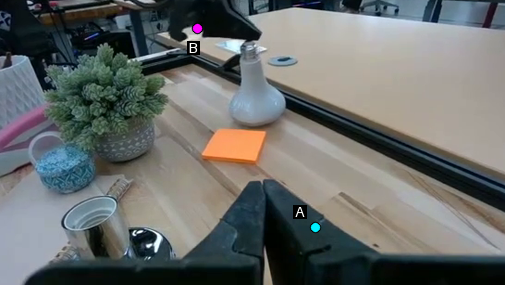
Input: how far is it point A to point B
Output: A straight line from point A to point B would be 39 centimeters long.
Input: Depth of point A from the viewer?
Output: The z-distance from the camera to point A is 7 centimeters.
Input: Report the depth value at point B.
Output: Point B is at a depth of 41 centimeters.
